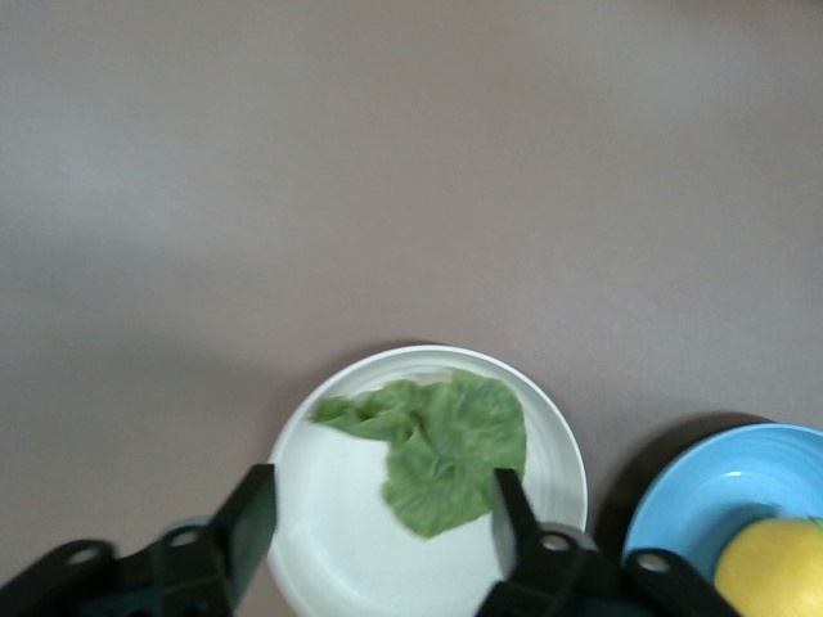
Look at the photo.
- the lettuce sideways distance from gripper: Right: 2.7 centimetres.
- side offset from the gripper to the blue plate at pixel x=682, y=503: Right: 17.9 centimetres.
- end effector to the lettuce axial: 13.6 centimetres.
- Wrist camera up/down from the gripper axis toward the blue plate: Down.
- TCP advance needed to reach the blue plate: 14.4 centimetres.
